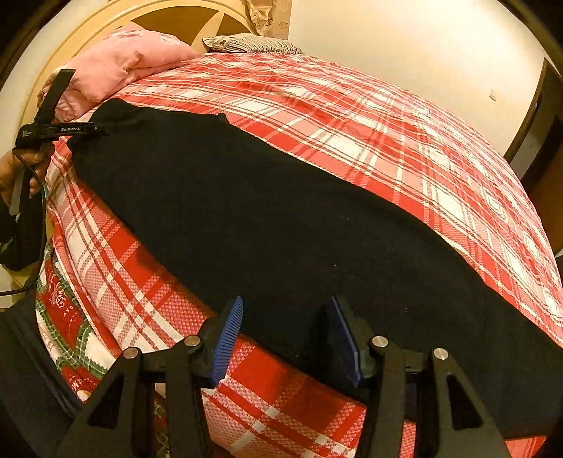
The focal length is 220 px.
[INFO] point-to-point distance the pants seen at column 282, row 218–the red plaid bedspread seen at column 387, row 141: 27.9cm
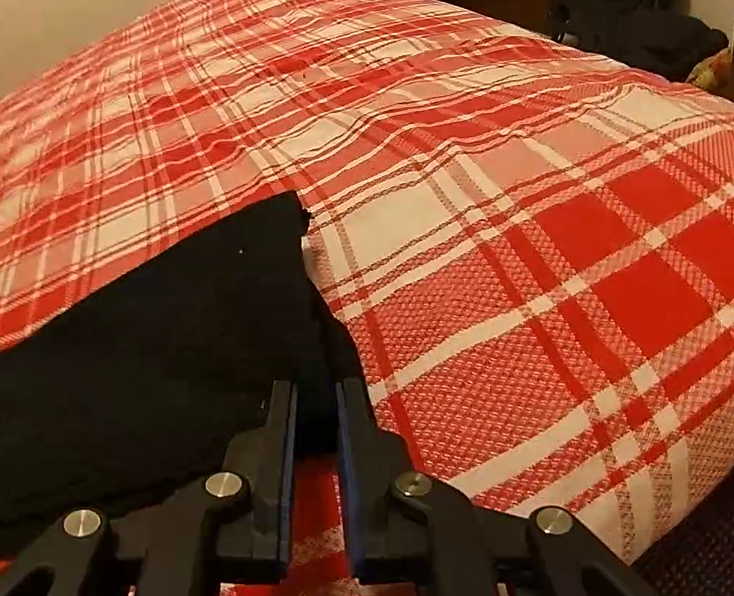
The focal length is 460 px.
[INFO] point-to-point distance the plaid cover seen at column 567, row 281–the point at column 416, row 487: 9.5cm
